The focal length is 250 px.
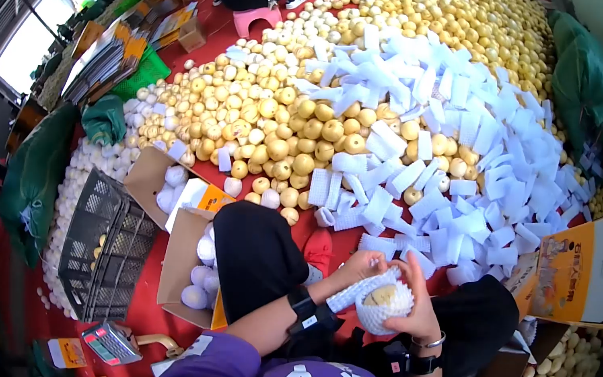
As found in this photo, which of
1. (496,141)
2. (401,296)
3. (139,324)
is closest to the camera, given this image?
(401,296)

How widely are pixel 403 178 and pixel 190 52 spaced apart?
1.597 meters

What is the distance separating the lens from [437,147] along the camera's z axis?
71.0 cm

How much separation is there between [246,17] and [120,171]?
115.3 cm

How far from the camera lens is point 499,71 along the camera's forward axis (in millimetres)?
717

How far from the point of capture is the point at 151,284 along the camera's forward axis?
87.4cm

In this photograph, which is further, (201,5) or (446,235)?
(201,5)

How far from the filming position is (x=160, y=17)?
1731 millimetres

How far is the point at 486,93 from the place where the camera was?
65.6 centimetres

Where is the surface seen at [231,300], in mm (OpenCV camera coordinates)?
(-138, 217, 436)

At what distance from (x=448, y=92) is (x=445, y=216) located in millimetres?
418

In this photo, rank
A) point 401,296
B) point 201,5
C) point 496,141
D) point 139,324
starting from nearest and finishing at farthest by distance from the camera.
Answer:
point 401,296 < point 496,141 < point 139,324 < point 201,5

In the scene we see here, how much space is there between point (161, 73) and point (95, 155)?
0.688m

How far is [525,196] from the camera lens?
57.5 cm

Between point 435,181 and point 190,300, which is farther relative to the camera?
point 435,181

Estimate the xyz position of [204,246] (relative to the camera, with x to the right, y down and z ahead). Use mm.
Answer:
(-288, 172, 678)

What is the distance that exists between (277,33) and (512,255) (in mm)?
1431

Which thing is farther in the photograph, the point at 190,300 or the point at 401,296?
the point at 190,300

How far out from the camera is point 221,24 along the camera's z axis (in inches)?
60.91

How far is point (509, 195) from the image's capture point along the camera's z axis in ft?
1.961

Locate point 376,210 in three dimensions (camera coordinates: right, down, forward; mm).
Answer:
(225, 66, 724)

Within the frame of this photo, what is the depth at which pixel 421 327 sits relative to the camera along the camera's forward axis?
0.285m

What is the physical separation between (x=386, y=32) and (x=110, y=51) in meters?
1.394
